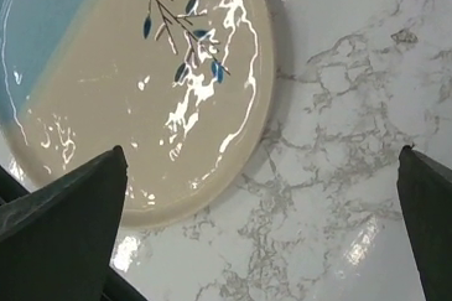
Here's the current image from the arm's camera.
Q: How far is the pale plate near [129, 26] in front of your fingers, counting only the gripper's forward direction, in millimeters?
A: Approx. 150mm.
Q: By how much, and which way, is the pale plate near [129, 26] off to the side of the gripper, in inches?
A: That's 3.3in to the left.
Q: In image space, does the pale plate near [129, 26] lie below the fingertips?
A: No.
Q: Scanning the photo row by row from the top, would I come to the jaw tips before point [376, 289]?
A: Yes.
